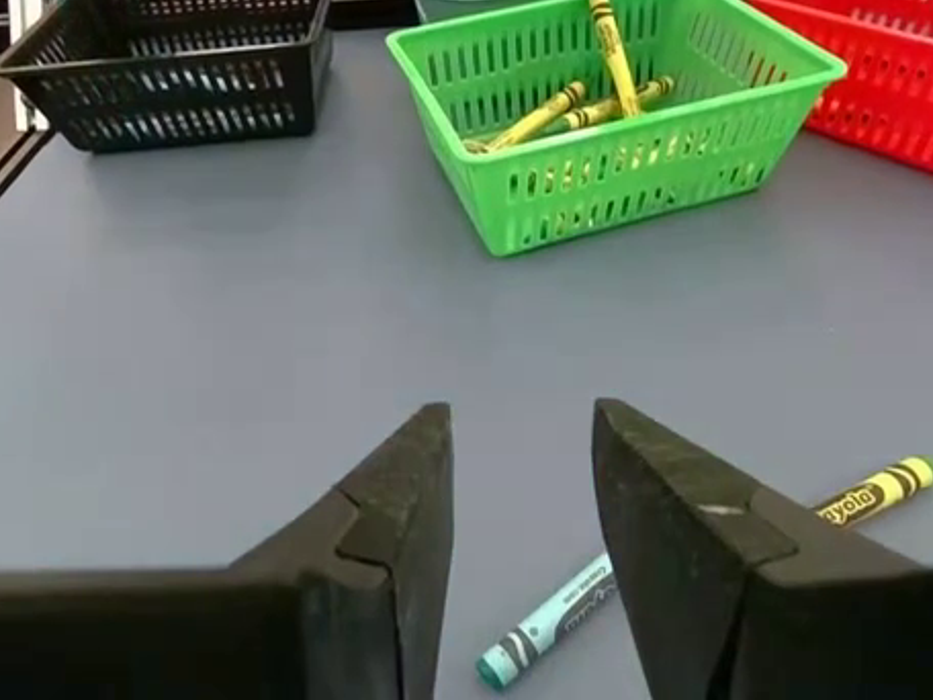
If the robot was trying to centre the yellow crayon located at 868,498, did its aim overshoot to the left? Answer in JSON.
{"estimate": "yes"}
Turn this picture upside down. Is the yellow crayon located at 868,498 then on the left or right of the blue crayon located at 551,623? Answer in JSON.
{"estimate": "left"}
